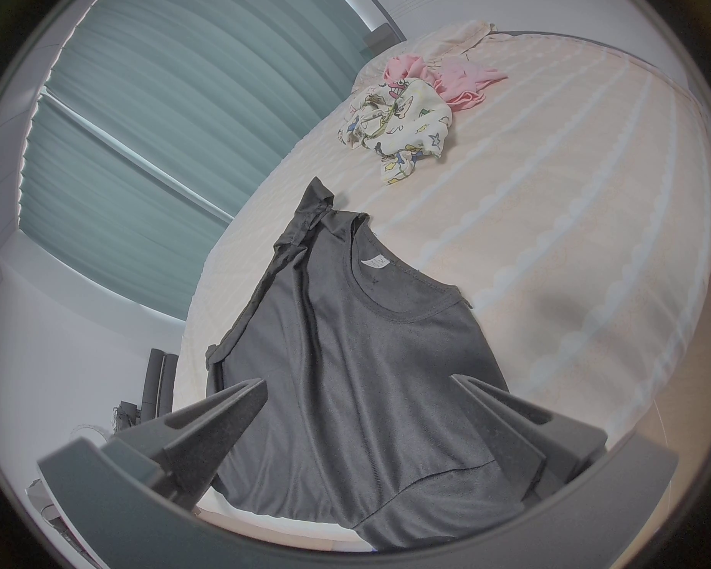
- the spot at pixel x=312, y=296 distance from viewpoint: 29 cm
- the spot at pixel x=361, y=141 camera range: 39 cm
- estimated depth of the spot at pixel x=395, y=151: 28 cm
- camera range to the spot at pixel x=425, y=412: 14 cm
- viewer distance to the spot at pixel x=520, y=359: 12 cm
